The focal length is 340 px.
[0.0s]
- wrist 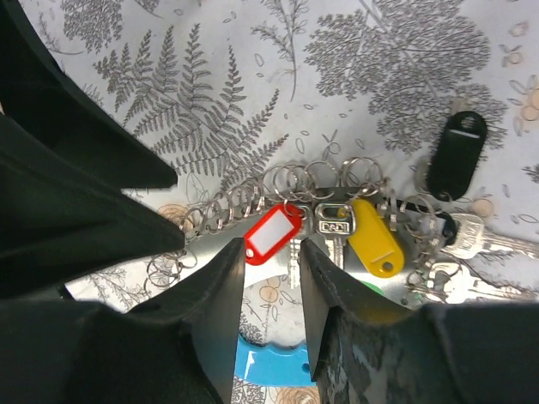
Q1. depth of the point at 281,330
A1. ~0.219 m

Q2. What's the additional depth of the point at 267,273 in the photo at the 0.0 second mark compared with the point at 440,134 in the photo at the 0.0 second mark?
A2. ~0.039 m

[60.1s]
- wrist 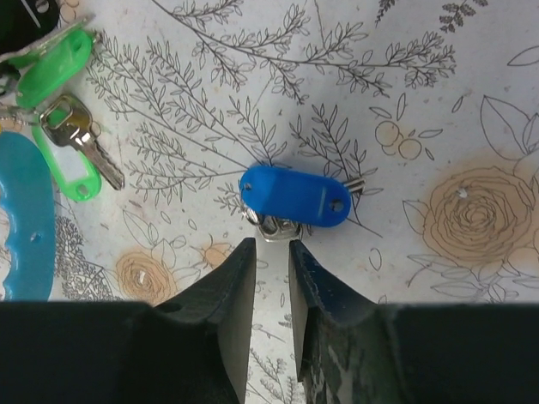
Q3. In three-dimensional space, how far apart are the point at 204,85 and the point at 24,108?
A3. ~0.090 m

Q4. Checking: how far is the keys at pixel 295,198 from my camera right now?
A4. ~0.141 m

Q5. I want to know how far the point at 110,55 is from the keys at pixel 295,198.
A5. ~0.106 m

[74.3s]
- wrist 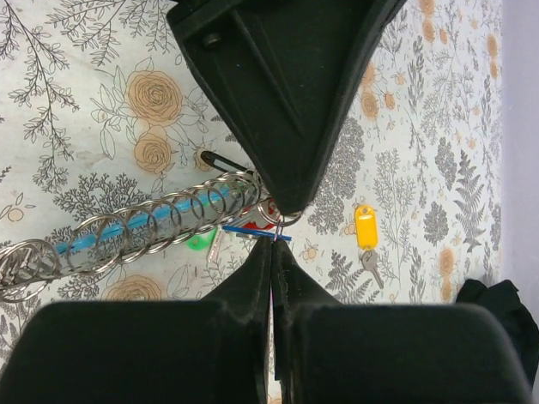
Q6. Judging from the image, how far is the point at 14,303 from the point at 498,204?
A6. ~0.655 m

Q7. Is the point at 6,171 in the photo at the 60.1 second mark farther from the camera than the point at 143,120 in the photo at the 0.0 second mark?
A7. no

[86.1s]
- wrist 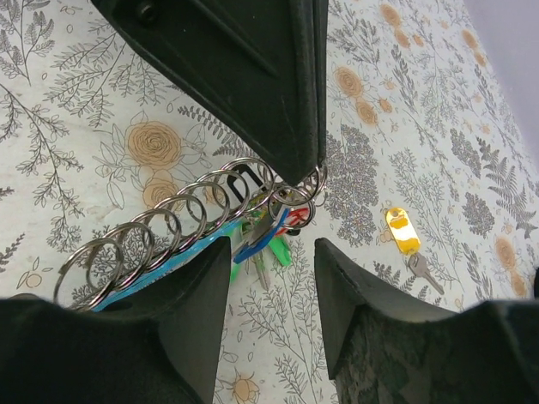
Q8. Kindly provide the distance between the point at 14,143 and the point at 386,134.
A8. ~0.337 m

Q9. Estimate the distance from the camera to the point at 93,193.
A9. ~0.217 m

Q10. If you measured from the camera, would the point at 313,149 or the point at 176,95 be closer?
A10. the point at 313,149

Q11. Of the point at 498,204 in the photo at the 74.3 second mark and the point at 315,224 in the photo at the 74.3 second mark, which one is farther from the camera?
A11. the point at 498,204 in the photo at the 74.3 second mark

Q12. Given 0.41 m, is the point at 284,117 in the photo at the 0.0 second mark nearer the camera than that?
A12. yes

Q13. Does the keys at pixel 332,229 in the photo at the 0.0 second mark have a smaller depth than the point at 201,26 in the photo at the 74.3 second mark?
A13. no

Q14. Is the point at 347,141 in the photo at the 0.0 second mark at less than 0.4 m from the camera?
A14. yes

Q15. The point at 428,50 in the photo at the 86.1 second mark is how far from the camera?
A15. ~0.488 m

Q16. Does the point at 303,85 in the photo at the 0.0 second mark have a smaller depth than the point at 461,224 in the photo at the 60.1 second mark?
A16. no

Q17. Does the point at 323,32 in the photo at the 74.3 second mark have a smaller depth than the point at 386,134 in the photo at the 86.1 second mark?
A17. yes

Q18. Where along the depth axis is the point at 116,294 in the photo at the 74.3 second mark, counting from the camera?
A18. ~0.224 m

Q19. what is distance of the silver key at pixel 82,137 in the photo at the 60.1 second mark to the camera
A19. ~0.168 m

